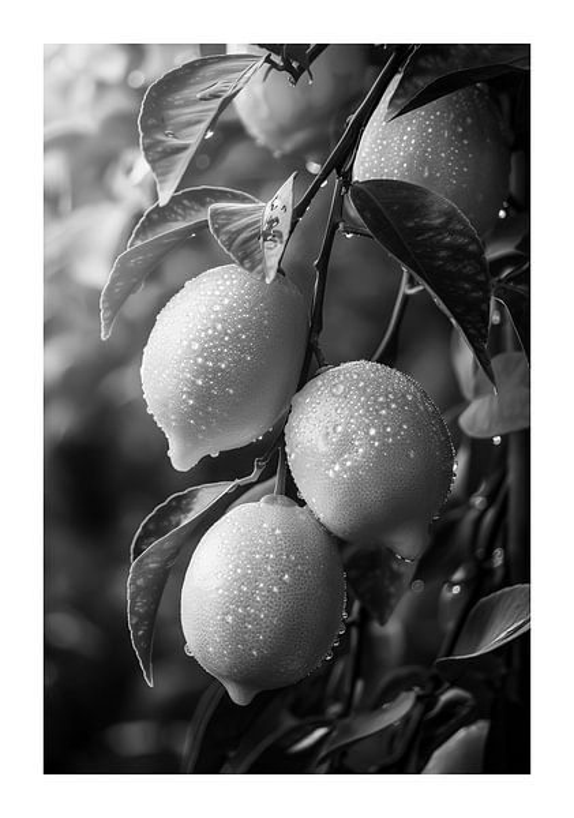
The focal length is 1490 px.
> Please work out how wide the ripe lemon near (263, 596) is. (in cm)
6.3cm wide.
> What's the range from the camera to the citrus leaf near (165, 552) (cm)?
It's roughly 62.3cm from the lens.
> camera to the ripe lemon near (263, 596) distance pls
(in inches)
I'd estimate 22.5in.
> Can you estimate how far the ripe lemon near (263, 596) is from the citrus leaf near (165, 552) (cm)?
My estimate is 6.7cm.
